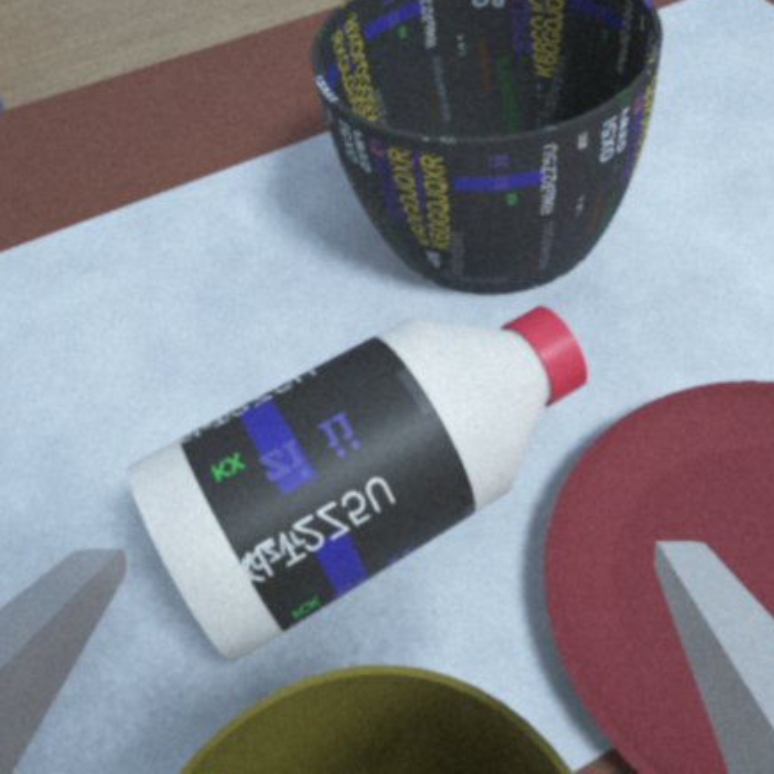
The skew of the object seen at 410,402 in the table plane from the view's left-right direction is 29°.
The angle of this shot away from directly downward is 37°.
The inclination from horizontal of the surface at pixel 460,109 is 74°.
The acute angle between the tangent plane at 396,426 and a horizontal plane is 26°.
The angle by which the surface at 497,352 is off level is 36°.
